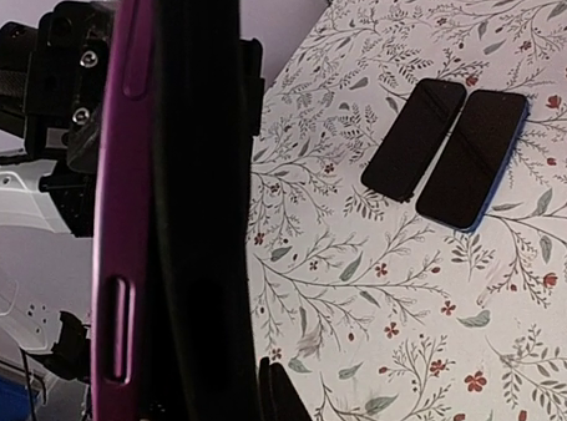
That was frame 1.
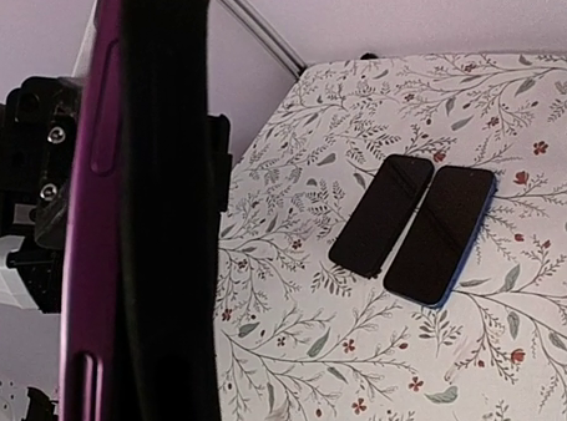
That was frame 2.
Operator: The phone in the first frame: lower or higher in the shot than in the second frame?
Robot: higher
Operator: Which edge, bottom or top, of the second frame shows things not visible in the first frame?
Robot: top
